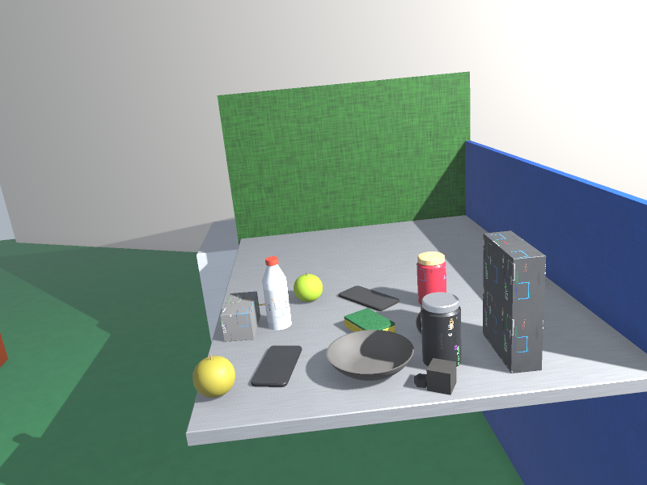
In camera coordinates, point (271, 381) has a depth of 40.3in.
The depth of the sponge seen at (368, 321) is 47.0in.
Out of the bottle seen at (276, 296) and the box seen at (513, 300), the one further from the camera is the bottle.
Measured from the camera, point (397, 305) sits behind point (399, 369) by 13.4in.
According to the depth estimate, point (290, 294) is 57.1in from the camera.
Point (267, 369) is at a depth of 42.2in.
